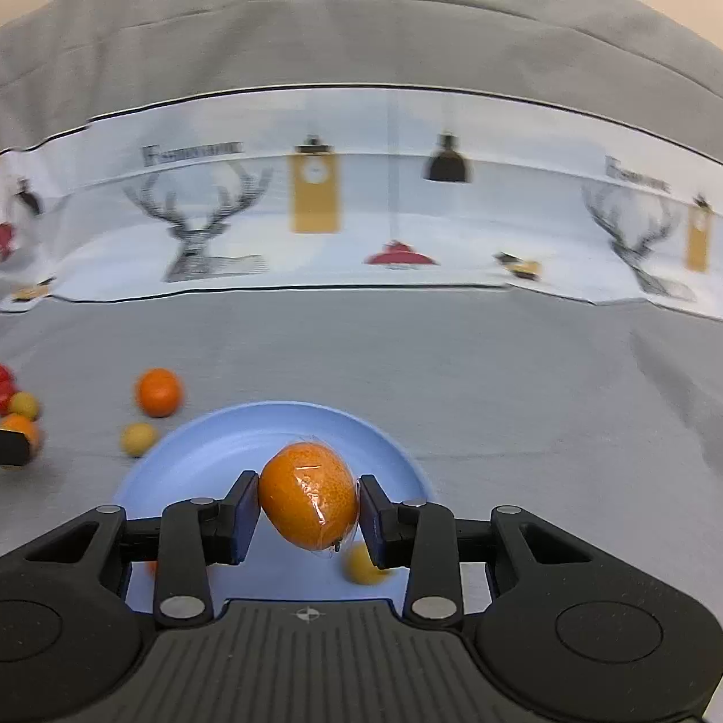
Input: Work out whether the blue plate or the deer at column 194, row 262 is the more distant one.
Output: the deer
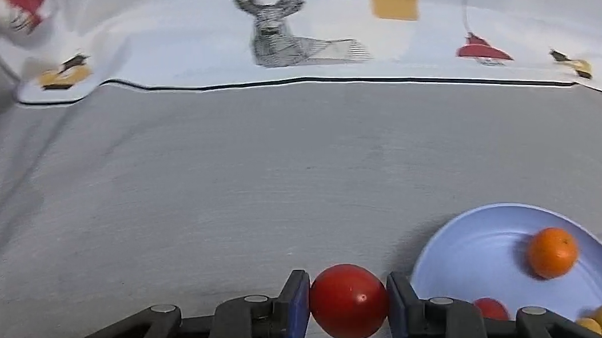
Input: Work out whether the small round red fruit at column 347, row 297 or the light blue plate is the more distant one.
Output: the light blue plate
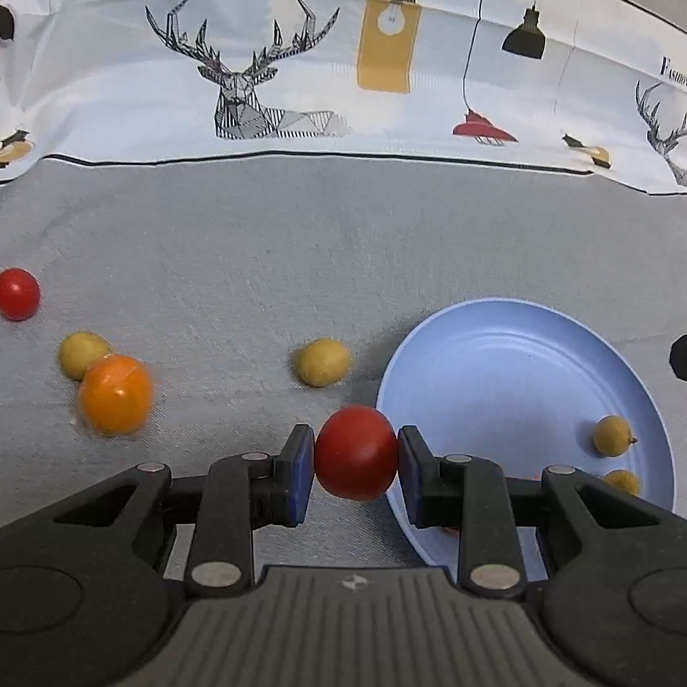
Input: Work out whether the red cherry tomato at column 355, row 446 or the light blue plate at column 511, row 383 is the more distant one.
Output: the light blue plate
